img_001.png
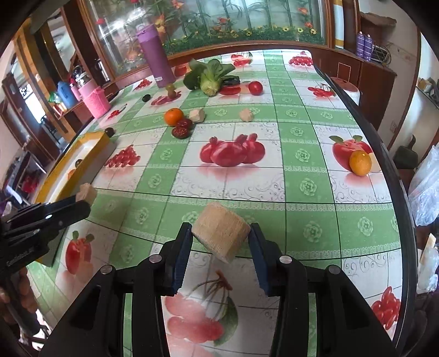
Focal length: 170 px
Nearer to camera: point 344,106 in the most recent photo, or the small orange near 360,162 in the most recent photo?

small orange near 360,162 in the most recent photo

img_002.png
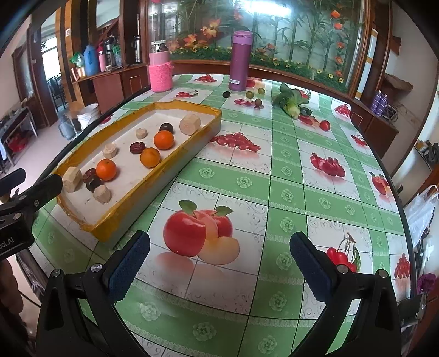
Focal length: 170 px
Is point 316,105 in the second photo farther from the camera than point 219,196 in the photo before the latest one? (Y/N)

Y

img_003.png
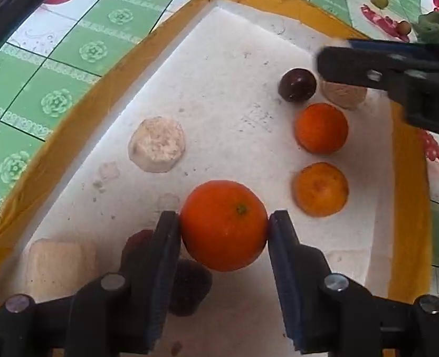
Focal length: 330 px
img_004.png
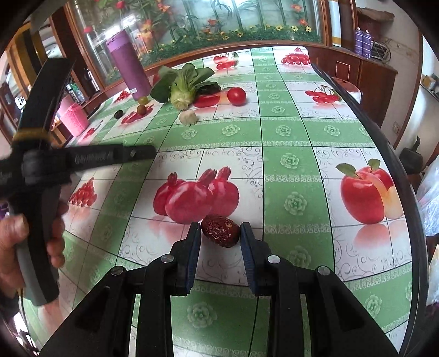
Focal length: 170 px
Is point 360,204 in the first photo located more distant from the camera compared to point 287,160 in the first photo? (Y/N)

N

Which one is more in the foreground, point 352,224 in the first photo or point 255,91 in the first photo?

point 352,224 in the first photo

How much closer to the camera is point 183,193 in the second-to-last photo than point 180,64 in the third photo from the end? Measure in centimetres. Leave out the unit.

93.2

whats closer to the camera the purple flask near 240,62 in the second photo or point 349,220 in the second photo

point 349,220 in the second photo

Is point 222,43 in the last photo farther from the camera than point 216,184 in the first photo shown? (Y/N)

Y

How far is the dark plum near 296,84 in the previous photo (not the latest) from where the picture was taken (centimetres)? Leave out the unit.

22.1

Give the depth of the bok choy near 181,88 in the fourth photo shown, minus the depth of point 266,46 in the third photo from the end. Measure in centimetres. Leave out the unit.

-69.6

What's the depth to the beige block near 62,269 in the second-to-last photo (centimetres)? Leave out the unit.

11.3

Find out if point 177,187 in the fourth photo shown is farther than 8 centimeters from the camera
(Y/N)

Y

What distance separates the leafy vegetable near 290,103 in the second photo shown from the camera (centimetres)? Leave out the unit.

39.8

